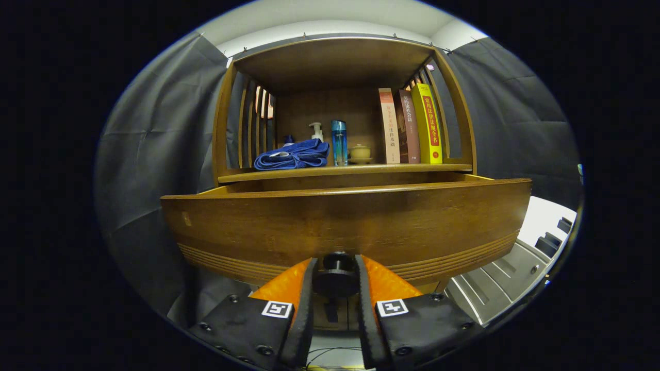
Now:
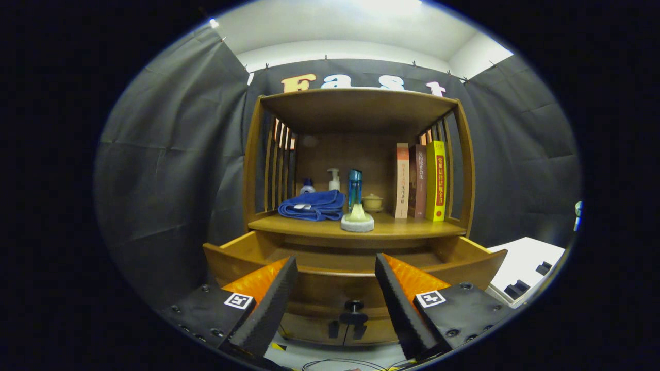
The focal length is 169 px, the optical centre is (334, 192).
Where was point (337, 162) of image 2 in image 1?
[319, 118]
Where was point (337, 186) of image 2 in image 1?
[320, 138]
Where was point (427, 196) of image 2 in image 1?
[420, 138]
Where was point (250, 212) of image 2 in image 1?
[221, 168]
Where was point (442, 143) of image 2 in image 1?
[427, 86]
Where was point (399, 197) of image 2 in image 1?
[388, 140]
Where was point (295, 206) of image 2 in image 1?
[270, 155]
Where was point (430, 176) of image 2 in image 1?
[420, 117]
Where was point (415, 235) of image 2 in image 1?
[411, 167]
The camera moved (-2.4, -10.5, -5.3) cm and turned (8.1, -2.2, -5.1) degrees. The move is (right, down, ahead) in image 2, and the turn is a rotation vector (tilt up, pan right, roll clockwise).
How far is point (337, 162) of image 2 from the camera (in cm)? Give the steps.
In image 1: (319, 118)
Lens distortion: too large to triangulate
Depth by eye: about 71.2 cm
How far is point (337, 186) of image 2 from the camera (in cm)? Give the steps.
In image 1: (320, 138)
Lens distortion: too large to triangulate
Depth by eye: about 67.8 cm
